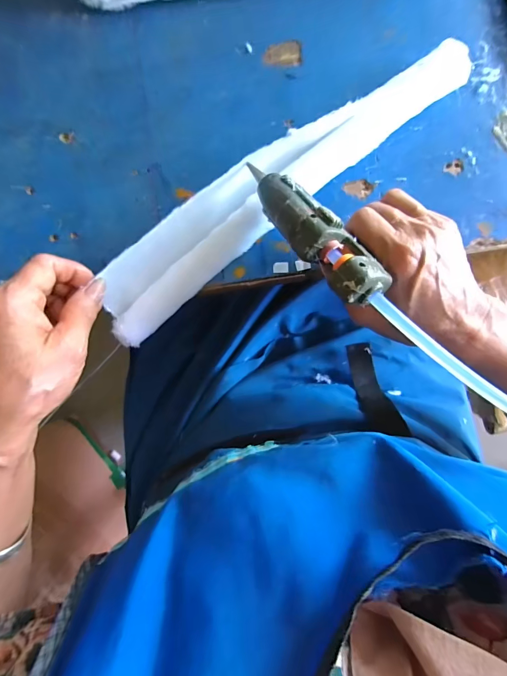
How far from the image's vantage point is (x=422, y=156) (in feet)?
0.909

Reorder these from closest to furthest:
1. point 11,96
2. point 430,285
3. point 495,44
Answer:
point 430,285, point 11,96, point 495,44

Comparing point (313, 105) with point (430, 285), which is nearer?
point (430, 285)

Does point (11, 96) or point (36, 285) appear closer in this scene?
point (36, 285)

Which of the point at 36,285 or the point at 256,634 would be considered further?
the point at 36,285

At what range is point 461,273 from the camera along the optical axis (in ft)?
0.708

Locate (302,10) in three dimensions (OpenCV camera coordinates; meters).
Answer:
(0.039, -0.261, 0.262)

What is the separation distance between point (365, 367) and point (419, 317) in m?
0.130

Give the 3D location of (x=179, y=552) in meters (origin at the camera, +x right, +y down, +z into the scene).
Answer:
(-0.039, 0.111, 0.171)

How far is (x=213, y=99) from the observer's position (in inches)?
10.37

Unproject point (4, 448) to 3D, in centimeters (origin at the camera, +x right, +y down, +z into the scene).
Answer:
(-14.3, 6.4, 18.9)

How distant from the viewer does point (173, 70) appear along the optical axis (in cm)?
25.9

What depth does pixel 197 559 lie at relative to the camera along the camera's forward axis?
165mm

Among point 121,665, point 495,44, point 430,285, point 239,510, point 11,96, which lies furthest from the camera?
point 495,44

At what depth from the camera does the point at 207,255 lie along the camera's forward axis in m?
0.256

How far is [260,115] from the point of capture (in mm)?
267

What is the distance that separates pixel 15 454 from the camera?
0.198m

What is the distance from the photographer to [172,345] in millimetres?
417

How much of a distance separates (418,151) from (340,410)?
23.0 cm

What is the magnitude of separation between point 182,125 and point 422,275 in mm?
215

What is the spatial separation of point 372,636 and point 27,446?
0.213 m

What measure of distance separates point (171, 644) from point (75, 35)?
0.389 metres

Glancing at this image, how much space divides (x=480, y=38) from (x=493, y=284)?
0.350m
